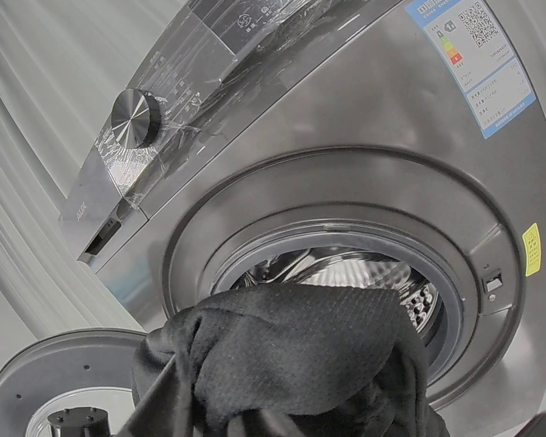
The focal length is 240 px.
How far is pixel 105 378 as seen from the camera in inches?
9.78

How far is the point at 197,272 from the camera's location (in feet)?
0.96

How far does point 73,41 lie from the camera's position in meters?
0.63

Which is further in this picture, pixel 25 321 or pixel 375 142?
pixel 25 321

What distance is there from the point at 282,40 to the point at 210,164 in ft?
0.39

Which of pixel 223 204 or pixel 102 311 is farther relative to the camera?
pixel 102 311

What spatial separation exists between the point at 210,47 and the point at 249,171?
0.356 feet

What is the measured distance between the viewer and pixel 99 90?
702mm

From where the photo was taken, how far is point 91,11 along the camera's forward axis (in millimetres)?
582

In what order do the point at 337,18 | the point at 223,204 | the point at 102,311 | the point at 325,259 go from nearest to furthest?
the point at 337,18 < the point at 223,204 < the point at 325,259 < the point at 102,311

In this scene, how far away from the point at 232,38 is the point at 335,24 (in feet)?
0.25

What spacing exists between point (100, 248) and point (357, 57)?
1.269ft

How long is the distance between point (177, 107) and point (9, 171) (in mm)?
1831

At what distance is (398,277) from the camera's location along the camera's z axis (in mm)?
553

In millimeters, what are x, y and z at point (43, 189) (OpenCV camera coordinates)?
(-1220, -169, 935)

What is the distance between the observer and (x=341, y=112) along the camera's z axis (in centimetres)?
17.8

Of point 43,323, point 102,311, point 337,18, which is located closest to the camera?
point 337,18

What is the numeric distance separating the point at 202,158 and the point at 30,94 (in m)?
1.36

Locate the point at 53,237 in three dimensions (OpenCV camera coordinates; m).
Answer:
(-1.322, 0.118, 1.092)

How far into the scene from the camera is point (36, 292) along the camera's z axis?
1495 mm

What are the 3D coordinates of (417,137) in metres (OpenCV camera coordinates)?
(0.111, -0.059, 0.174)

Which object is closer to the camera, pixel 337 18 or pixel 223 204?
pixel 337 18

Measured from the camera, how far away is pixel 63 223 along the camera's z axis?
1.016 ft
